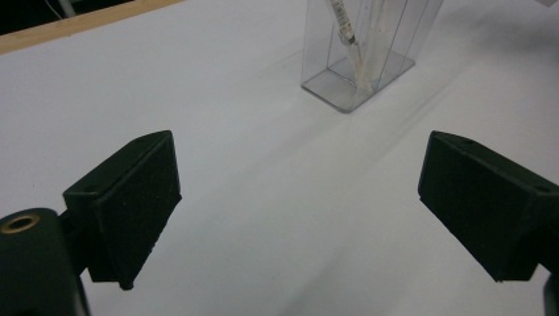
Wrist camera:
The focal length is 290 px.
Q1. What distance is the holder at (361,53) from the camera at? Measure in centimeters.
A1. Roughly 21.1cm.

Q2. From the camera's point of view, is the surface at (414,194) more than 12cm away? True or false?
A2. True.

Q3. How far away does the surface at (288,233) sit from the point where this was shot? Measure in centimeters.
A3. Looks like 18.0cm.

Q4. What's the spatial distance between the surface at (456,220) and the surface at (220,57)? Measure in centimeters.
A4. The distance is about 28.8cm.

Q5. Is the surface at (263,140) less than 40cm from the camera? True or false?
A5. True.

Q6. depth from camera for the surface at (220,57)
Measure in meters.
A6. It's roughly 0.313m from the lens.

